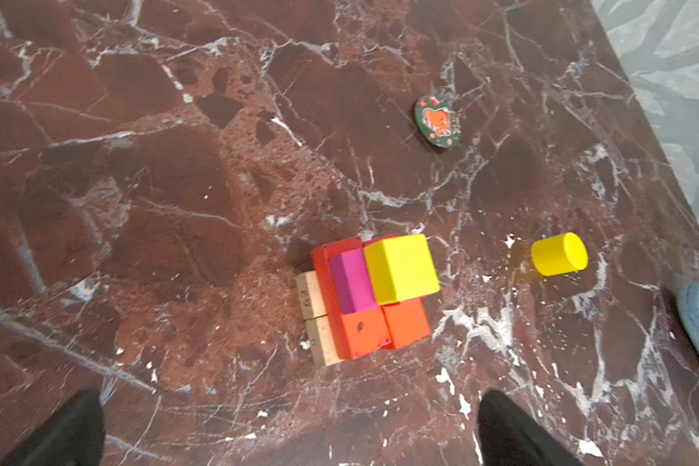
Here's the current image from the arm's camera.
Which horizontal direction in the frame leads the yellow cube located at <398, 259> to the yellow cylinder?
right
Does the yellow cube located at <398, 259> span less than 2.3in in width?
Yes
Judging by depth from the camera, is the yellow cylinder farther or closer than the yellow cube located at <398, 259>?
farther
